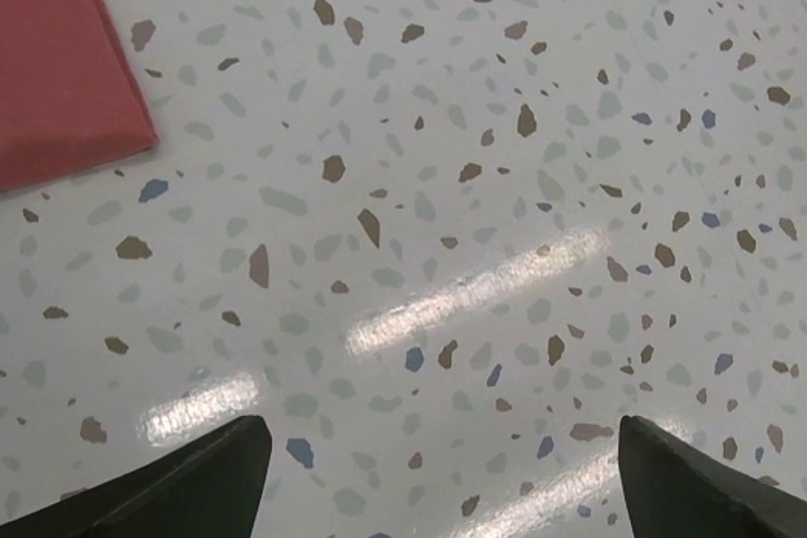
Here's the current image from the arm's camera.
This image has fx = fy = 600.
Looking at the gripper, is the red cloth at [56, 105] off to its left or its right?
left
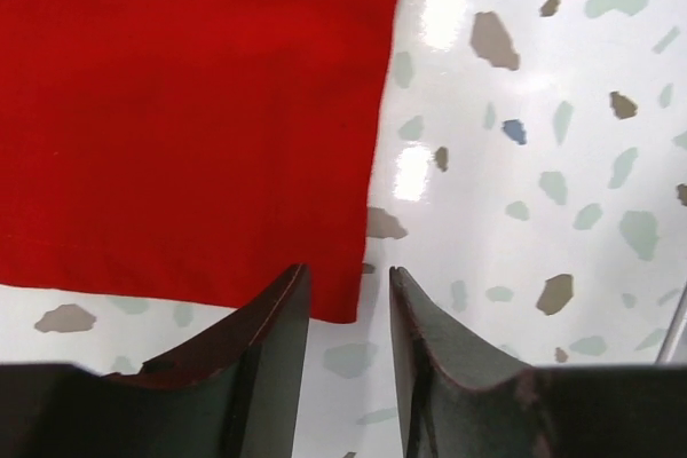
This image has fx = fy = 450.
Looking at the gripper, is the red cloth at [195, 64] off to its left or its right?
left
